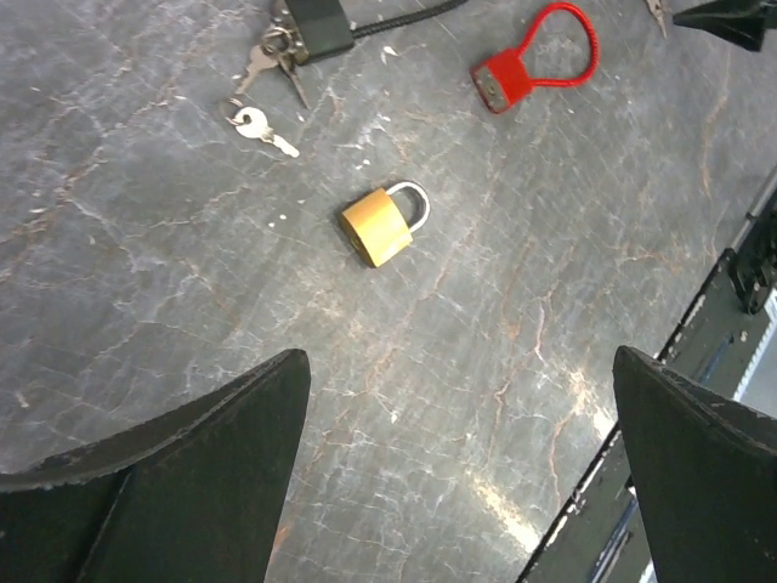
so is the key at column 262, row 61 left of the tool tip or what
Reply YES or NO. YES
If the hand keeps moving straight where it points, how far until the fingertips are level with the key at column 262, row 61 in centimeters? approx. 18.5 centimeters
Is the small brass padlock leftward or rightward of the gripper? left
